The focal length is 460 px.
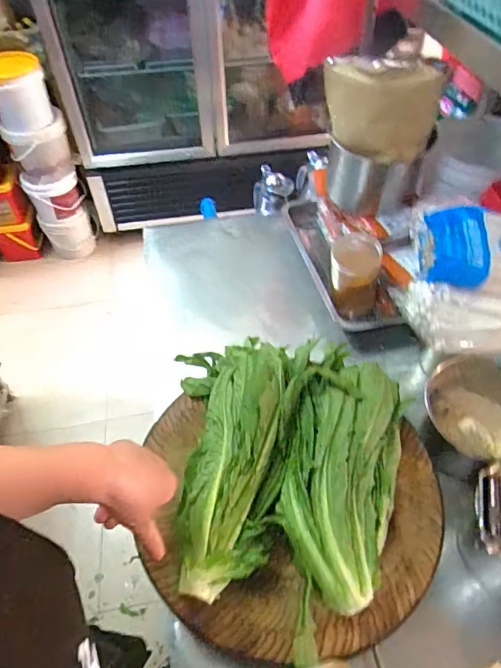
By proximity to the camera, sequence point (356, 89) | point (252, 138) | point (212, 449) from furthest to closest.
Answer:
point (252, 138) → point (356, 89) → point (212, 449)

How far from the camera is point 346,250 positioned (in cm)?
80.7

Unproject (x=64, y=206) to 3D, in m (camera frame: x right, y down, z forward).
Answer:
(-0.794, -0.542, 1.959)

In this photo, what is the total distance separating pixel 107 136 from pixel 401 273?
1.520 metres

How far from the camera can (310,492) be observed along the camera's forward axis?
53.6 centimetres

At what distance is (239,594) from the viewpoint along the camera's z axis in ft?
1.697

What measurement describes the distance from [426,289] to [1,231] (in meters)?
1.952

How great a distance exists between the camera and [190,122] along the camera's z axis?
1.949 m

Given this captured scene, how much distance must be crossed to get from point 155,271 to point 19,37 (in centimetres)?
94.9

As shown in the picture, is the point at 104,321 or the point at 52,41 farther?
the point at 104,321

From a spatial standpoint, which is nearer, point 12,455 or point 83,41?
point 12,455

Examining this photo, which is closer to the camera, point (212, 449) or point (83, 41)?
point (212, 449)

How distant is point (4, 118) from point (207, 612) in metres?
1.806

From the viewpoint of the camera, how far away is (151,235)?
3.368 ft

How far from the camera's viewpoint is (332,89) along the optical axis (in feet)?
2.464

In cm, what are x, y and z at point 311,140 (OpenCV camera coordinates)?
(24.5, -77.7, 184.3)

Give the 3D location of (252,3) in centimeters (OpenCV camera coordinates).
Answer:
(0.7, -130.7, 181.6)

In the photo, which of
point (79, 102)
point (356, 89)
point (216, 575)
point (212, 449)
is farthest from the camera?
point (79, 102)

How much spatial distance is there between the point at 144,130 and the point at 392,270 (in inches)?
58.54

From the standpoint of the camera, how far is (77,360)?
202.7cm

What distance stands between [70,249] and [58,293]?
0.221m

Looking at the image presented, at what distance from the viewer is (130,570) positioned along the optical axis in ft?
4.258

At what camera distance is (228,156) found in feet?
6.409
